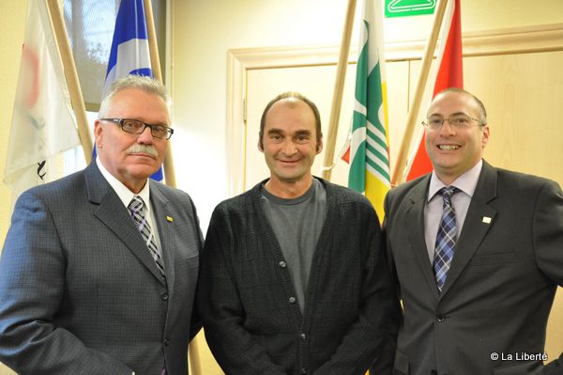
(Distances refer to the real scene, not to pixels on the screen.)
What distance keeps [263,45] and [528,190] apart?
2151 millimetres

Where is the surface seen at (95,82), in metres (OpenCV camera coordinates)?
(-1.04, -0.59, 2.96)

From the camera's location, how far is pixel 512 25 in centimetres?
284

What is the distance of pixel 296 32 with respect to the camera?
3268 millimetres

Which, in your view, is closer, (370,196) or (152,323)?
(152,323)

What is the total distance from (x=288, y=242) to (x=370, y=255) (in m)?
0.28

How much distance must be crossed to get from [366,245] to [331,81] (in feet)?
5.62

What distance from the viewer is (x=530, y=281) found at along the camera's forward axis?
1.55m

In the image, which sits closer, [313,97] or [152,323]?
[152,323]

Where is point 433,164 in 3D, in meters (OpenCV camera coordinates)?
(0.51, -0.08, 1.77)

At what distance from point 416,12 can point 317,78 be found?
26.8 inches

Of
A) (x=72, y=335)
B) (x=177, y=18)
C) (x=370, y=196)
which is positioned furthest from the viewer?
(x=177, y=18)

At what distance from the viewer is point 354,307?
1674 millimetres

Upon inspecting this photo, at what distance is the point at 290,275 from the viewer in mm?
1649

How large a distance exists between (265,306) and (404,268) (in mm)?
472

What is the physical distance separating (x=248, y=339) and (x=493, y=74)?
82.4 inches

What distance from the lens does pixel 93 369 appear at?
1.34 m

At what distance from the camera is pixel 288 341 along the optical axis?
161 centimetres

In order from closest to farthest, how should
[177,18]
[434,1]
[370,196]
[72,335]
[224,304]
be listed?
1. [72,335]
2. [224,304]
3. [370,196]
4. [434,1]
5. [177,18]

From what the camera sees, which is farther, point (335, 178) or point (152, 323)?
point (335, 178)

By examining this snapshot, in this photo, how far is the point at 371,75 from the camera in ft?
8.22

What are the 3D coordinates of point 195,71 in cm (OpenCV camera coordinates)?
(-57, -77, 353)

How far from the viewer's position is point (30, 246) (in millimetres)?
1328
